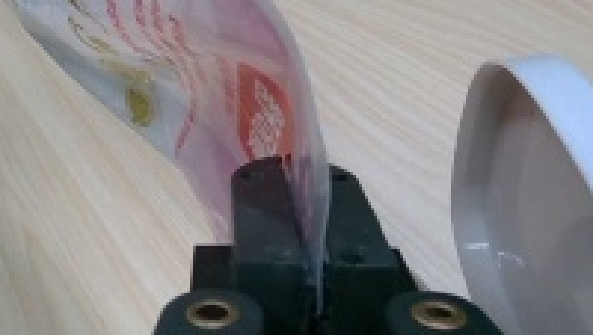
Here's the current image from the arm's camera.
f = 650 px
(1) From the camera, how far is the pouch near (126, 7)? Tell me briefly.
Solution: Estimated at 14.3 centimeters.
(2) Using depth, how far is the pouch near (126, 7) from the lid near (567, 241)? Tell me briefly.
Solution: Estimated: 10.8 centimeters.
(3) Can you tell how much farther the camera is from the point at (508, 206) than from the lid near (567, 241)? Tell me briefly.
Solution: By about 2.8 centimeters.
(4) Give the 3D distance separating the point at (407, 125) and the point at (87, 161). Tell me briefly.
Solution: About 19.2 centimeters, straight-line.
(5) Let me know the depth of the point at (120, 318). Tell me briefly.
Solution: Maybe 30.9 centimeters.
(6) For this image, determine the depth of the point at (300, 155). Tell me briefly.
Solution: It's roughly 9.9 centimeters from the lens.
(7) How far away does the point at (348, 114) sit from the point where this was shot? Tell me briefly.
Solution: Estimated at 38.5 centimeters.
